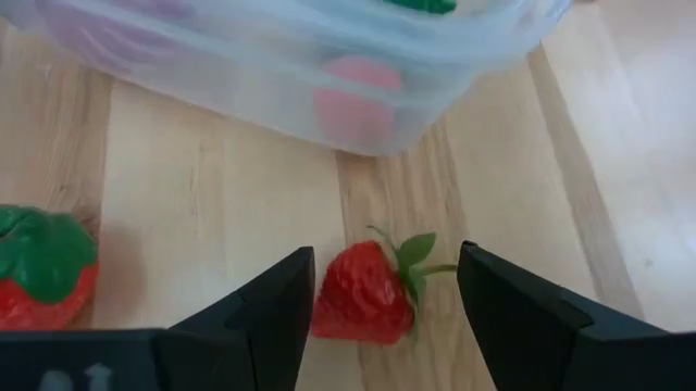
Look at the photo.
distance from camera to the red strawberry near <364, 307> in centimetres?

11 centimeters

Can you tell me which is farther away, the spot at <589, 30> or the spot at <94, 108>?

the spot at <589, 30>

Estimate how far from the lens the spot at <671, 129> is. (Unit: centimetres)

15 centimeters

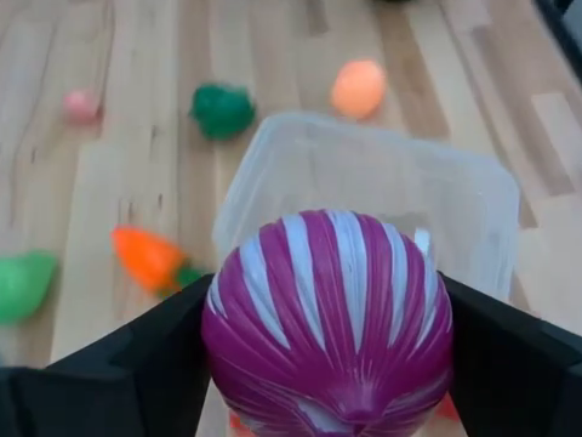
distance from camera to the tupperware near <376, 171> in centimetres?

35 centimeters

Can you tell me which is farther away, the orange carrot near <148, 257> or the spot at <369, 307>?

the orange carrot near <148, 257>

Estimate how far from the lens the spot at <254, 72> is. (Unit: centimetres)

41 centimeters

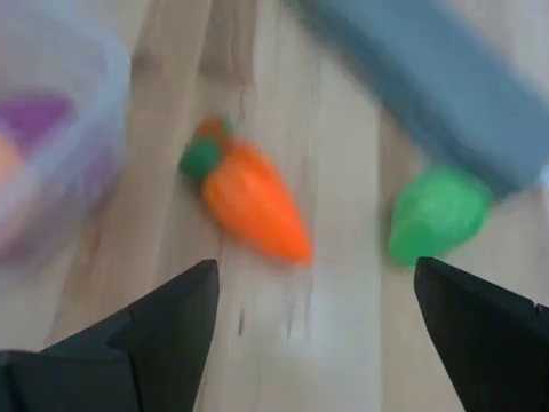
distance from camera to the spot at <104, 18> in centimetres?

26 centimeters

Can you tell me which is farther away, the spot at <495, 236> or the spot at <525, 49>?

the spot at <525, 49>

Estimate how far from the lens the spot at <172, 303> is. (Unit: centimetres)

8 centimeters

